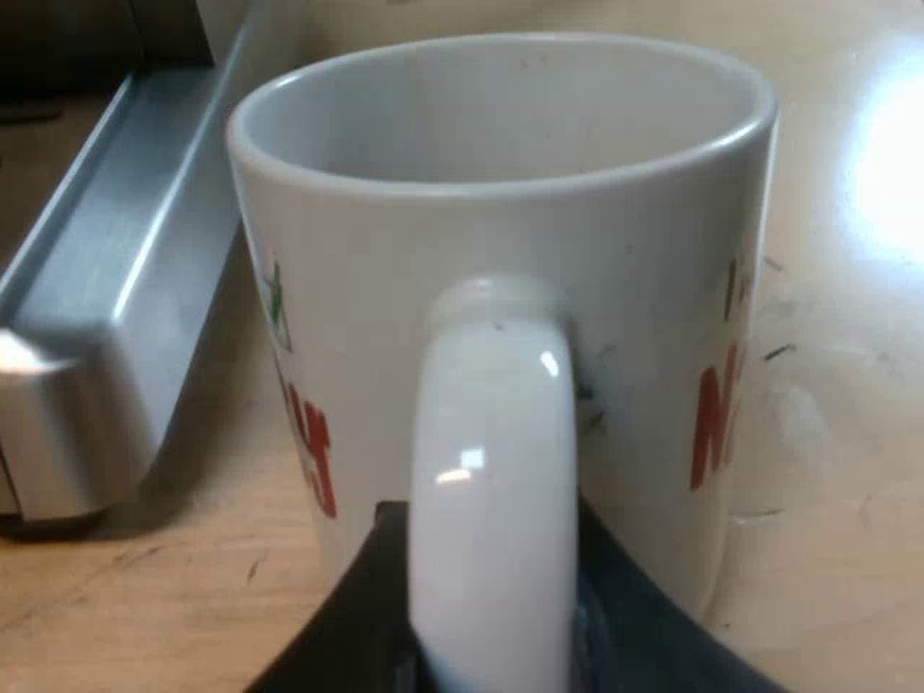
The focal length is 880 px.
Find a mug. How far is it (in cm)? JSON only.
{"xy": [506, 188], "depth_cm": 10.7}
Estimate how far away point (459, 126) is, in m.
0.17
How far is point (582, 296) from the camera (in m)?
0.12
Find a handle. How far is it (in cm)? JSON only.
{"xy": [491, 462], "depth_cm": 8.7}
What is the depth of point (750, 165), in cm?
12.5
